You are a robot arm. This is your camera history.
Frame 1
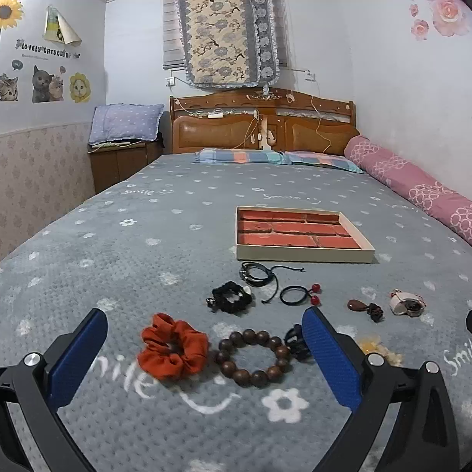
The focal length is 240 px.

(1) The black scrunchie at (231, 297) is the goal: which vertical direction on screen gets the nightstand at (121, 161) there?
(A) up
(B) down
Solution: (B)
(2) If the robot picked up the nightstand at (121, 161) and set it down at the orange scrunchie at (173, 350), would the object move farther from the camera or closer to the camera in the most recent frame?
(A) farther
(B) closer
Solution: (B)
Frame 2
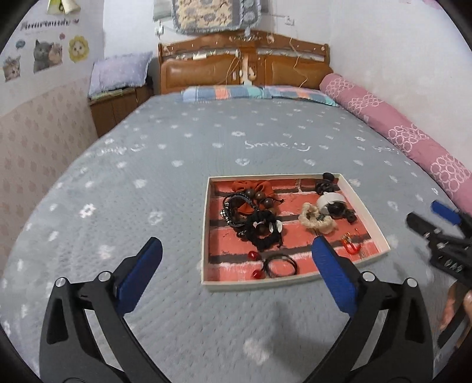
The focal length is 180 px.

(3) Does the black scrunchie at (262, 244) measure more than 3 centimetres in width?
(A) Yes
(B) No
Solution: (A)
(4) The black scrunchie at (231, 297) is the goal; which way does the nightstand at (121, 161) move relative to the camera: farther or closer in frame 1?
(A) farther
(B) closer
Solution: (B)
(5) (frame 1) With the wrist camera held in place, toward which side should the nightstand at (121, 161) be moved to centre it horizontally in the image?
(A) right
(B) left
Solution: (A)
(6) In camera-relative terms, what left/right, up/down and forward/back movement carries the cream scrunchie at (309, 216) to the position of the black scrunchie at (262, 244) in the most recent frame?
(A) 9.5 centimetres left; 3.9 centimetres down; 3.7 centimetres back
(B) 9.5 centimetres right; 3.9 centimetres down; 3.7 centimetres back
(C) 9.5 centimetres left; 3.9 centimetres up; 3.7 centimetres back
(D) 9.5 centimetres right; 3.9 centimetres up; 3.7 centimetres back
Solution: (A)
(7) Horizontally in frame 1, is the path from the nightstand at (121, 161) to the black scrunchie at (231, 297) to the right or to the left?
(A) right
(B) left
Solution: (A)
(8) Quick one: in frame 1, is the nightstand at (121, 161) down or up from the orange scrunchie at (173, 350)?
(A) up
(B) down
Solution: (A)
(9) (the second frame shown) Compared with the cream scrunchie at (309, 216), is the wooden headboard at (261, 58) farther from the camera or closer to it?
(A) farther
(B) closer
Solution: (A)
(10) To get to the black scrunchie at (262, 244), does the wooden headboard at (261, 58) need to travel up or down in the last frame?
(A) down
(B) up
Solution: (A)
